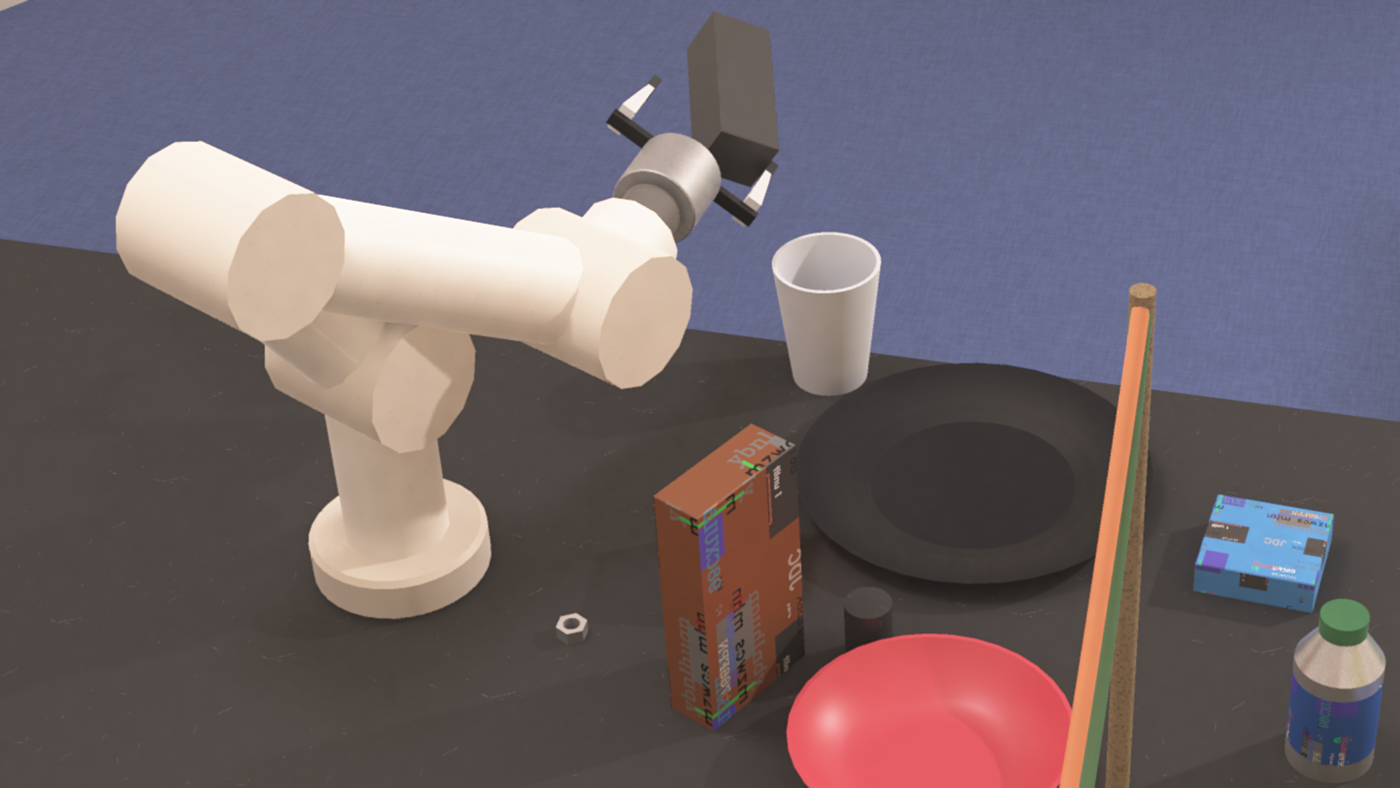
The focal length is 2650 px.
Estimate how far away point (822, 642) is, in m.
1.823
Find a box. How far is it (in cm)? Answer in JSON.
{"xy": [730, 575], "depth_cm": 170.2}
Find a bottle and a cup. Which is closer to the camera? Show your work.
Bottle: at (1335, 696), depth ≈ 164.5 cm
Cup: at (827, 309), depth ≈ 198.8 cm
Comparison: 164.5 < 198.8
Answer: bottle
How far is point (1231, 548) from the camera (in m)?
1.838
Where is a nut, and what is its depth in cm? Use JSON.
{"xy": [576, 628], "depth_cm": 183.3}
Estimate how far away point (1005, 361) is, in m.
3.567
